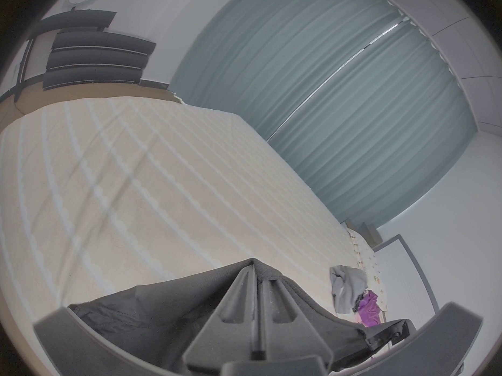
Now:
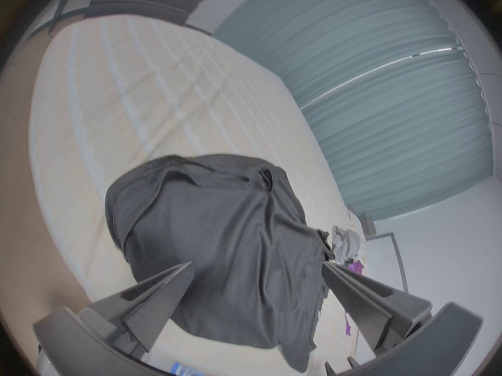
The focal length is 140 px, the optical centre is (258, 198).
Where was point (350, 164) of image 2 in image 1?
[335, 180]
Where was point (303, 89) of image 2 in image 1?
[266, 119]
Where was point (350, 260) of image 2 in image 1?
[360, 296]
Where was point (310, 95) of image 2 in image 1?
[275, 123]
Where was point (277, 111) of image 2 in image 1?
[228, 160]
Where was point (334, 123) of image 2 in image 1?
[307, 143]
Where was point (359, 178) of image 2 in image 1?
[348, 191]
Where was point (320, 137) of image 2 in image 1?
[296, 162]
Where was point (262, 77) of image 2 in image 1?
[209, 124]
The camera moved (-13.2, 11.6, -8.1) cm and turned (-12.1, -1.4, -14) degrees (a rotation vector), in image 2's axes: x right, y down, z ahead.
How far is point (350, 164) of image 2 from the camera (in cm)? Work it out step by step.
In image 1: (335, 180)
Lens distortion: too large to triangulate
Depth by eye ≈ 137.5 cm
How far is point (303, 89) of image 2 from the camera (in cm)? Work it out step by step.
In image 1: (266, 119)
Lens distortion: too large to triangulate
Depth by eye ≈ 119.4 cm
